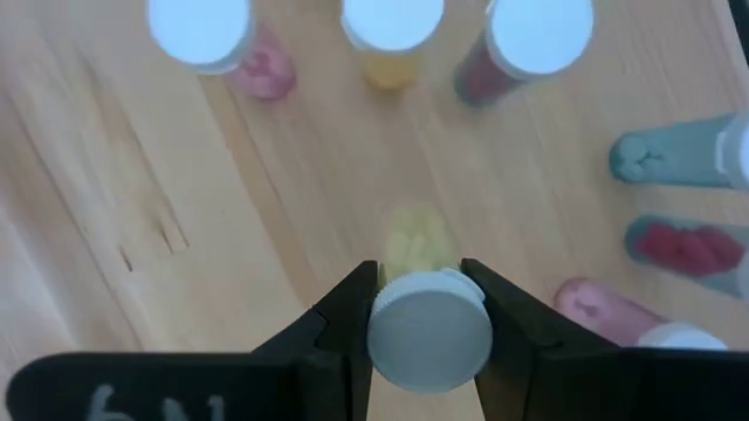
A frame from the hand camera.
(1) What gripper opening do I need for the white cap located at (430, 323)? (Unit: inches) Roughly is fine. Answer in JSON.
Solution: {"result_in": 1}
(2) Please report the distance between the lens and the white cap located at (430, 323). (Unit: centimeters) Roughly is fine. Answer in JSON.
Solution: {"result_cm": 8}
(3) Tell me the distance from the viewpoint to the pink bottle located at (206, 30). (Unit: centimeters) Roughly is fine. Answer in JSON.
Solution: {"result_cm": 10}
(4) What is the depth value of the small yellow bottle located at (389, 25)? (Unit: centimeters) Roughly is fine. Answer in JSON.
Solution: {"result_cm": 10}
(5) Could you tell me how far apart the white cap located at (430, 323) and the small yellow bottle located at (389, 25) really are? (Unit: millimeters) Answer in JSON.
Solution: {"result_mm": 73}
